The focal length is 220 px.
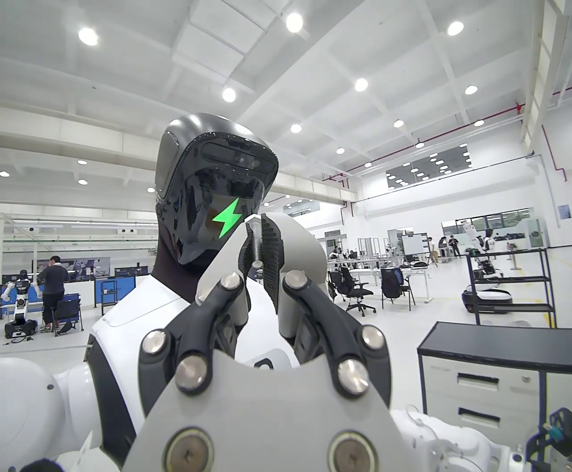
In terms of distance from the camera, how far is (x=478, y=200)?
17.181 ft

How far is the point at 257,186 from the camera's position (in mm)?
335

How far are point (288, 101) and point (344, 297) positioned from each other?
4191 millimetres

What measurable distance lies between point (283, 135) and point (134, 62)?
3131mm

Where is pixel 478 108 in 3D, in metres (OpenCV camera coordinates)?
(4.693, -2.709, 4.300)

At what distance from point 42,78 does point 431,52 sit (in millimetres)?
6209

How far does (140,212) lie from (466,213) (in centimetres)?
909.4

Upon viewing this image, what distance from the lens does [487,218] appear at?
16.524ft

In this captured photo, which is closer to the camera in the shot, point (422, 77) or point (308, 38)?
point (308, 38)

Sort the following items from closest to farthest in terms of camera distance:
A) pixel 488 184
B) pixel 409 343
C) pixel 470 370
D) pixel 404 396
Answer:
pixel 470 370 < pixel 404 396 < pixel 409 343 < pixel 488 184

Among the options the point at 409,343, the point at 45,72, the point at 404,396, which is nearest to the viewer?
the point at 404,396

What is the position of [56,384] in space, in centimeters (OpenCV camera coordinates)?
(-22.4, 16.4, 21.0)

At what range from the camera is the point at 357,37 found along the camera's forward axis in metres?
2.94

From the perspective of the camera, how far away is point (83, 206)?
5526 millimetres

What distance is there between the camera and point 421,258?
204.19 inches

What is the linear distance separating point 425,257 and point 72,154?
7.95 metres

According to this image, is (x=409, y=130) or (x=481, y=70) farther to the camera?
(x=409, y=130)

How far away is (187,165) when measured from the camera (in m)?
0.27

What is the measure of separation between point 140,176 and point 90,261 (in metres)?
2.69

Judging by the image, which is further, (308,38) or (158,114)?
(158,114)

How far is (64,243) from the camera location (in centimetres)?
539.3

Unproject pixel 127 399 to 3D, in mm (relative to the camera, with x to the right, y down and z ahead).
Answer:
(-145, 173, 209)

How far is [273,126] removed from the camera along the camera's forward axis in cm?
483.8
